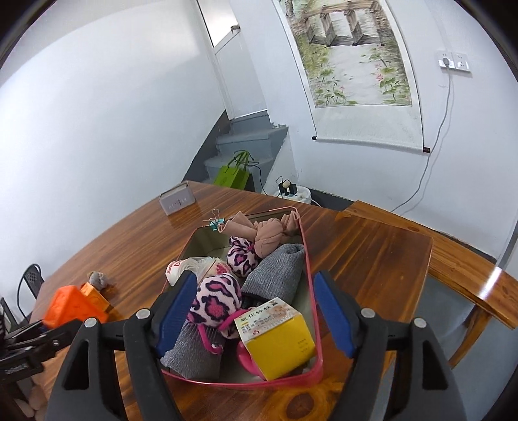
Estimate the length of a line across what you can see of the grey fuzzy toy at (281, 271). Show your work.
Actual size ≈ 5.3 cm
Edge pixels: (258, 264), (300, 278)
Size in the image = √((300 - 258)² + (278 - 264)²) = 44 px
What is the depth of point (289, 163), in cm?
155.6
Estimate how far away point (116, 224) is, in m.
0.741
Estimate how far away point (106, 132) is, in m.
1.352
